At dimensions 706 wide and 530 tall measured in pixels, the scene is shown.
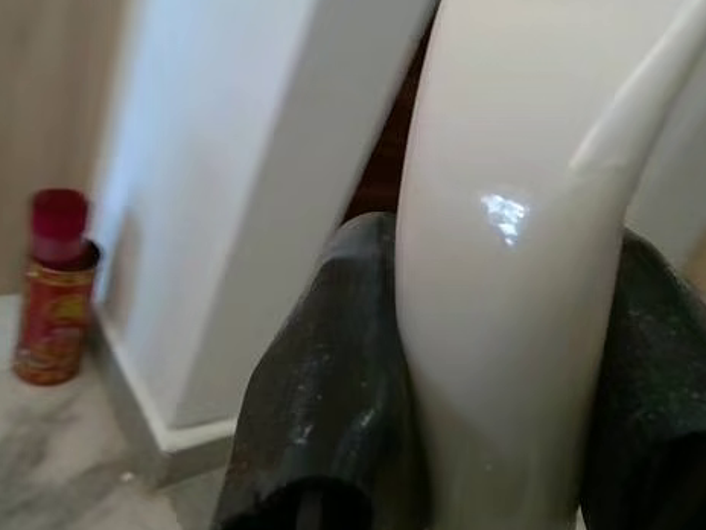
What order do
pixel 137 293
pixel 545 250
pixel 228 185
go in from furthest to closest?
pixel 137 293 → pixel 228 185 → pixel 545 250

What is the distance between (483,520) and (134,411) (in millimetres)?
972

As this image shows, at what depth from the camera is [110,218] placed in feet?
3.294

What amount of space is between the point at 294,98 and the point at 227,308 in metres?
0.294

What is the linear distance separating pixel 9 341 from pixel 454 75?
117.4 centimetres

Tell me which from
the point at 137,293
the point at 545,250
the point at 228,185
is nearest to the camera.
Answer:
the point at 545,250

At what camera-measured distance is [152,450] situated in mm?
918

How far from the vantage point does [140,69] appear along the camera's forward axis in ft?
2.879

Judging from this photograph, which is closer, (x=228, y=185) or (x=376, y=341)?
(x=376, y=341)

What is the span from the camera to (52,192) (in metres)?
0.884

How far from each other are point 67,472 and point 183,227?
0.404 metres

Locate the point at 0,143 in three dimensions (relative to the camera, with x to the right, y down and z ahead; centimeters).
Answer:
(-53.6, -18.5, 94.8)

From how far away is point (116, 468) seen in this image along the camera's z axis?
0.950 metres

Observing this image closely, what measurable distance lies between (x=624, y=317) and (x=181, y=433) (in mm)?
930

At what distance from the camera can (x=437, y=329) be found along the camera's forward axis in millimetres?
61

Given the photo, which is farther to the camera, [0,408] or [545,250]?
[0,408]

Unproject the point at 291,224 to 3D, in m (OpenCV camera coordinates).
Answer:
(-0.075, -0.051, 0.764)

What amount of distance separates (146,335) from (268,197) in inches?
13.77

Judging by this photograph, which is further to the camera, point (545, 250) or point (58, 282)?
point (58, 282)

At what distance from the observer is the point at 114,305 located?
1018 mm

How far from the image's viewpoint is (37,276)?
0.896 metres

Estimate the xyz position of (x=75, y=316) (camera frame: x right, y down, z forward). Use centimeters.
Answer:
(-41.9, 7.5, 95.6)

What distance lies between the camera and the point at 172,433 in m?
0.914
